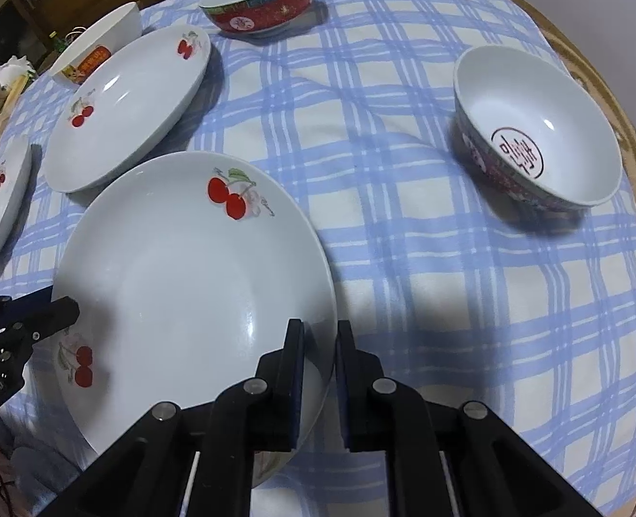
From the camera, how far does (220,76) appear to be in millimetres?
190

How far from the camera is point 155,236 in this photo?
16.2 centimetres

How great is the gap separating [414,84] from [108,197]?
218mm

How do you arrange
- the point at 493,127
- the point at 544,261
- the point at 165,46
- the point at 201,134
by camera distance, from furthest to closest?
the point at 165,46, the point at 201,134, the point at 493,127, the point at 544,261

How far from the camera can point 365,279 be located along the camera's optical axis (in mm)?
143

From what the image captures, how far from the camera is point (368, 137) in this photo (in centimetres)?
15.1

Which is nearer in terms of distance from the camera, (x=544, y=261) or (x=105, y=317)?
(x=544, y=261)

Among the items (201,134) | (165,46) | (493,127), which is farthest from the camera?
(165,46)

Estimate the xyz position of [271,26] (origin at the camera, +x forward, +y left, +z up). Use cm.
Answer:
(19.5, 4.0, 19.9)

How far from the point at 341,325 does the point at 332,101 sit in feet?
0.417

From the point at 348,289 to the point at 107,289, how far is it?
0.152 m

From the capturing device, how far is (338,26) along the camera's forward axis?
0.662 ft

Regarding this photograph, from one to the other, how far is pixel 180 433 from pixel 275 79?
199 mm

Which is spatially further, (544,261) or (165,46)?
(165,46)

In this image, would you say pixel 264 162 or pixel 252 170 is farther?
pixel 264 162

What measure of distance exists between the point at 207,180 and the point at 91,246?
9.5 centimetres

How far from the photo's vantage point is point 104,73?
206 mm

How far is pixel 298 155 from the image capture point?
160 mm

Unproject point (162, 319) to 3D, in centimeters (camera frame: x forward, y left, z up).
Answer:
(15.2, 9.0, -3.6)

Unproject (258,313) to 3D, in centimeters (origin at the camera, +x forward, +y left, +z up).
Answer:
(14.4, 3.0, -2.7)

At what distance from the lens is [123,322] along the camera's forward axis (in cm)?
15.4

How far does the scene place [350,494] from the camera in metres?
0.114

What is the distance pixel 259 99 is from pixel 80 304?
18.3 centimetres
